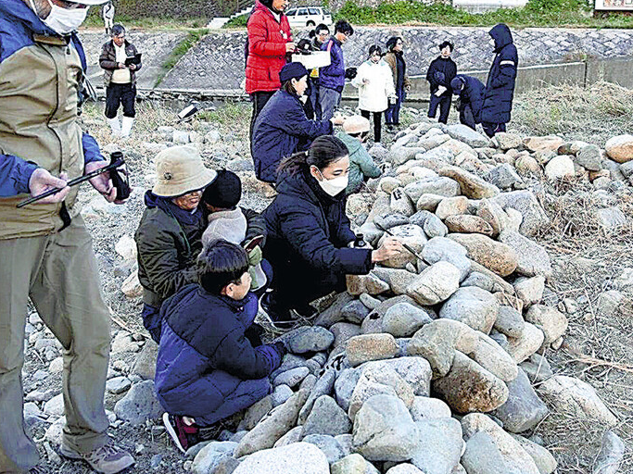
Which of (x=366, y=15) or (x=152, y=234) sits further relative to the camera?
(x=366, y=15)

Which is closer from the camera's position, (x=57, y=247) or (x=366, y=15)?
(x=57, y=247)

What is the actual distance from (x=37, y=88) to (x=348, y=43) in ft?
64.5

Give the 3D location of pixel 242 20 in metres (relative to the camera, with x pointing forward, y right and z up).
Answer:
(25.04, -2.34, 6.83)

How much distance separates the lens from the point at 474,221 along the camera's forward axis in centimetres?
415

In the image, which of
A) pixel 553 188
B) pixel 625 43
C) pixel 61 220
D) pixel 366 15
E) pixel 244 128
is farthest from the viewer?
pixel 366 15

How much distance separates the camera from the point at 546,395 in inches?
124

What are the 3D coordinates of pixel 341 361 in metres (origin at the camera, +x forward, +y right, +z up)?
(3.00, 0.09, -0.47)

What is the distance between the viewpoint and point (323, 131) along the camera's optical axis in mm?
5474

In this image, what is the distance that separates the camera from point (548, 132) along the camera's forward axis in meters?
8.31

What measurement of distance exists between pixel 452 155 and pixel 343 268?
10.1 ft

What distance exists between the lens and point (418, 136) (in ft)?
24.6

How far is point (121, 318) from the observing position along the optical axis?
4.14 metres

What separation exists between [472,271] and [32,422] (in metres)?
1.98

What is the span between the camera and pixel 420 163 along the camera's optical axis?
589 centimetres

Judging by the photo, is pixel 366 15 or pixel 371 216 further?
pixel 366 15

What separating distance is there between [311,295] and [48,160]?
1645mm

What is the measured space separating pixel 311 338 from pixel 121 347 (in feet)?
3.30

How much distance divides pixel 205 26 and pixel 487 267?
22584mm

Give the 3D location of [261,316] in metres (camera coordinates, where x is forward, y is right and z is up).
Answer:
(3.99, -0.27, -0.40)

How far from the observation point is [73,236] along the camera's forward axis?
2.56m

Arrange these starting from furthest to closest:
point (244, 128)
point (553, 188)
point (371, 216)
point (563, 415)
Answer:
point (244, 128), point (553, 188), point (371, 216), point (563, 415)

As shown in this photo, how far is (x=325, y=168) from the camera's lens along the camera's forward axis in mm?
3585
